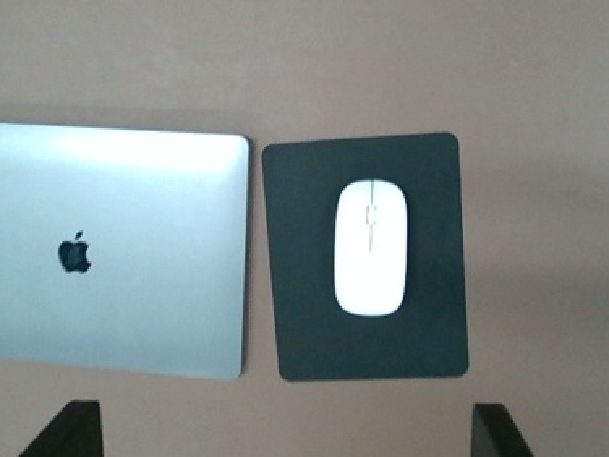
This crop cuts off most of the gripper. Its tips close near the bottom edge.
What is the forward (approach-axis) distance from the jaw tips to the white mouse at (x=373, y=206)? 351 mm
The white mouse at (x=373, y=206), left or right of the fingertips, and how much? 48 mm to the right
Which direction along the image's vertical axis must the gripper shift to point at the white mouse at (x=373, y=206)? up
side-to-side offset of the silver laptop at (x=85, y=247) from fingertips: 201 mm to the left
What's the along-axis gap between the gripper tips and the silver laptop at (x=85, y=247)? 382 mm
